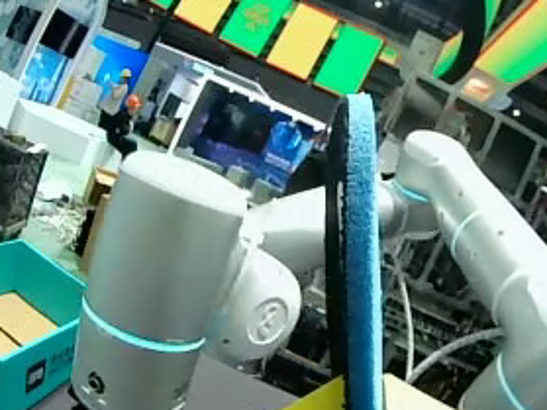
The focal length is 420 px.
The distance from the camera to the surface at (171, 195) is 24.4 centimetres.
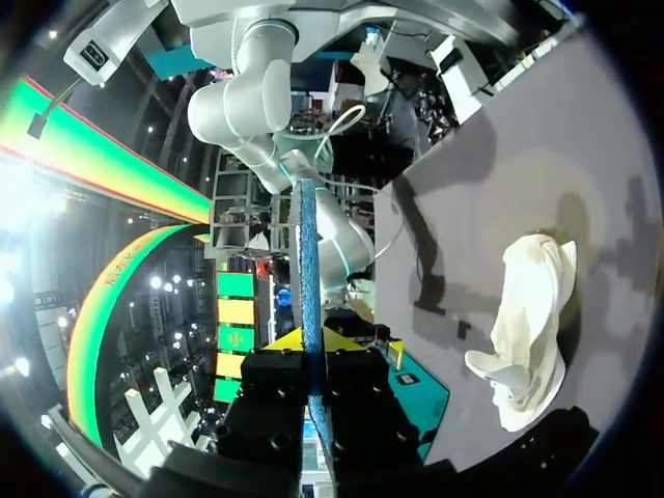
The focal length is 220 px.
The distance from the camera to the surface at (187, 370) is 501.6 centimetres.
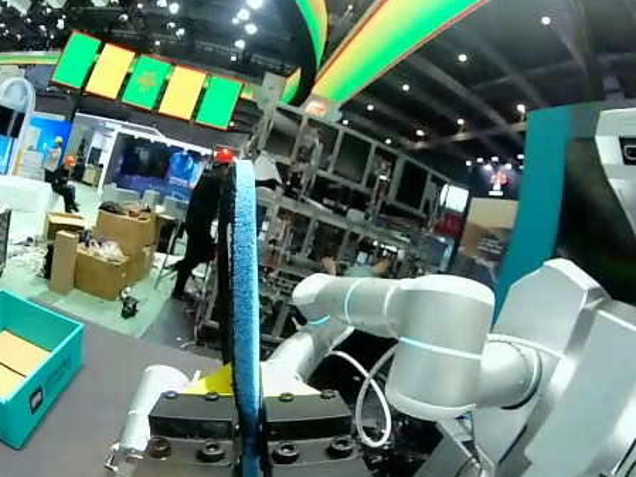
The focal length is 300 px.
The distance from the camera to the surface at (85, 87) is 453.5 centimetres.
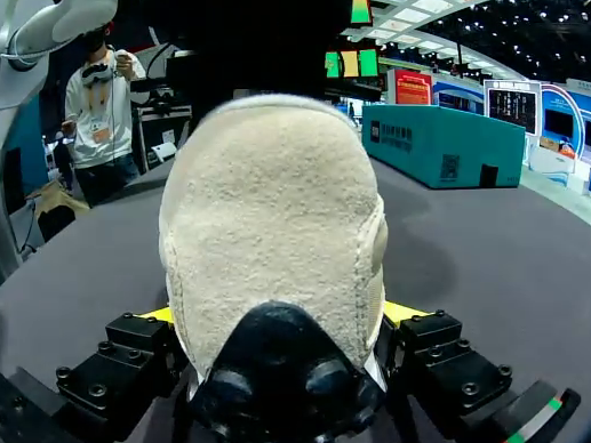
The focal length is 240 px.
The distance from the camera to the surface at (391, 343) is 7.8 centimetres.
